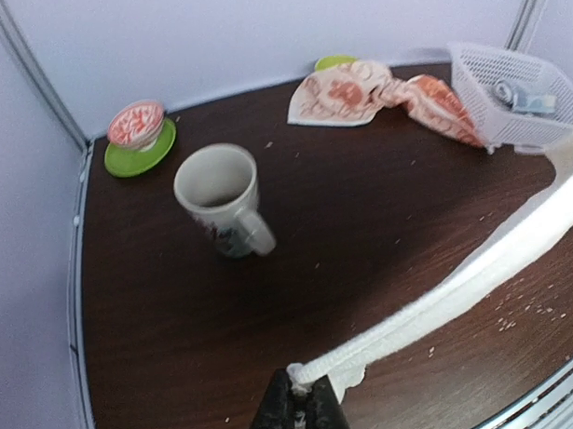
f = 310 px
I need to know which is nearer the camera, the point at (344, 330) or the point at (89, 103). Format: JSON
=> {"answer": "point at (344, 330)"}
between the point at (502, 142) and the point at (431, 29) which is further from camera
Format: JSON
=> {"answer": "point at (431, 29)"}
what's the real distance the point at (566, 234) to the point at (89, 103)
In meters, please. Format: JSON
=> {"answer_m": 0.979}
So which is further, the point at (255, 51) or the point at (566, 234)? Format: JSON
=> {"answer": "point at (255, 51)"}
Distance of the point at (164, 405) from camera < 0.2 m? Format: JSON
=> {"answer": false}
how far is the point at (502, 142) from the point at (255, 51) in real life
In meters, please. Format: JSON
=> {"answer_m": 0.534}
Report the point-to-point distance between the point at (344, 330) and the point at (164, 405). In meters, please. Format: JSON
=> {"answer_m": 0.253}
